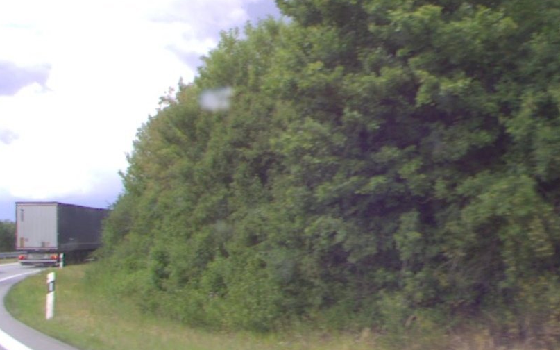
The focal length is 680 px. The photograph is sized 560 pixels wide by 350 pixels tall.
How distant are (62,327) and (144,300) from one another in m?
5.67

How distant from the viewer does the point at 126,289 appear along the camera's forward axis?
68.4ft

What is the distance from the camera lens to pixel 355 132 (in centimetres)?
1176

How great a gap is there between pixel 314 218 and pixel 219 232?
5.30 meters

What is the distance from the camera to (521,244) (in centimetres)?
888

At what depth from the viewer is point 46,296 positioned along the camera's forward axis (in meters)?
18.0

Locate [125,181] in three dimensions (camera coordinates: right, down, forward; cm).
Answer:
(-825, 41, 3889)

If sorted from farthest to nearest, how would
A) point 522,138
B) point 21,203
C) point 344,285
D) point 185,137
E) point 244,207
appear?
point 21,203 → point 185,137 → point 244,207 → point 344,285 → point 522,138

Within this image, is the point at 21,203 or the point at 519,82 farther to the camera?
the point at 21,203

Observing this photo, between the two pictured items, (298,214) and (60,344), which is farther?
(298,214)

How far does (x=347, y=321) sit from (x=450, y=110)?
3.78 m

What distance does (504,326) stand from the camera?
895cm

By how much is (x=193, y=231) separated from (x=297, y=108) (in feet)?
22.1

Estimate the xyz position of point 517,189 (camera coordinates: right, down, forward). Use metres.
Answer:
(3.31, 0.18, 9.18)

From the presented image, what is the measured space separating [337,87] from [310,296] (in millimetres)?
3618

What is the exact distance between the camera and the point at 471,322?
9638mm

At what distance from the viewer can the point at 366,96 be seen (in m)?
10.5

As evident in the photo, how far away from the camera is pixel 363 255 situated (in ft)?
35.2

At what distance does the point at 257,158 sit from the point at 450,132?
17.3 feet

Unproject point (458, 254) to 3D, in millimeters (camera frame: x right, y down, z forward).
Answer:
(2584, 1094, 9591)

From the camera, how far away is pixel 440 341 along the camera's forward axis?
30.5 feet

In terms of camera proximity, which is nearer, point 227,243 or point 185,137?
point 227,243

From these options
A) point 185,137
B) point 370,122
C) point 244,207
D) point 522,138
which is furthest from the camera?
point 185,137
